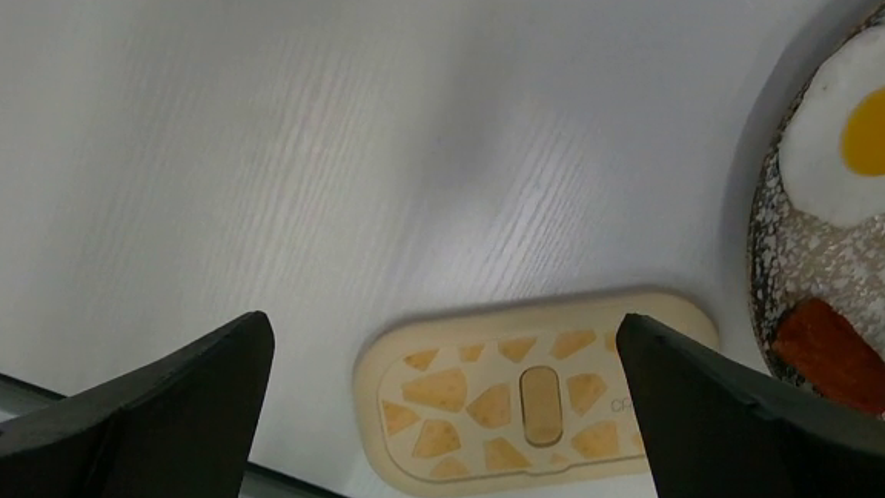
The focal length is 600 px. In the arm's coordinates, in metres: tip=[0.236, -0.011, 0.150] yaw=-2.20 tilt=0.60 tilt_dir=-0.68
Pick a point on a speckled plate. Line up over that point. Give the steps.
Speckled plate: at (876, 269)
Spot straight below the gripper: (440, 216)
Offset right in the image ≈ 0.215 m
Offset up in the image ≈ -0.023 m
Image right, in the arm's axes = (cos(yaw), sin(yaw)) = (cos(-2.20), sin(-2.20)) = (-0.589, -0.808)
Image up, in the arm's axes = (-sin(yaw), cos(yaw)) = (0.808, -0.589)
Move = offset right · image right + offset up · image up = 0.215 · (-0.589, -0.808) + (-0.023) · (0.808, -0.589) = (-0.145, -0.160) m
New position = tip + move = (0.236, -0.011) + (-0.145, -0.160) = (0.091, -0.171) m
Length of the move = √((-0.145)² + (-0.160)²) = 0.216 m
Already lined up (within 0.02 m)? 0.216 ≥ 0.02, so no
